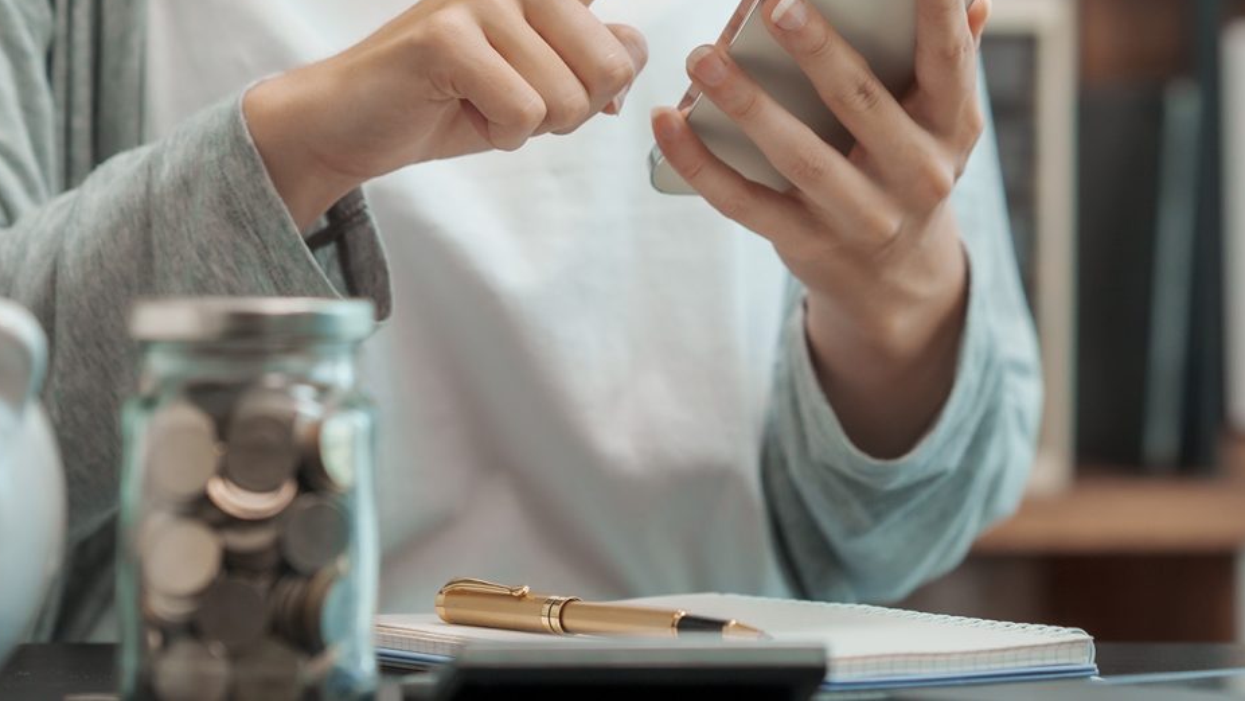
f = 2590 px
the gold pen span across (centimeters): 1.2
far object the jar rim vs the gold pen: gold pen
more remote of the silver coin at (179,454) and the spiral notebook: spiral notebook
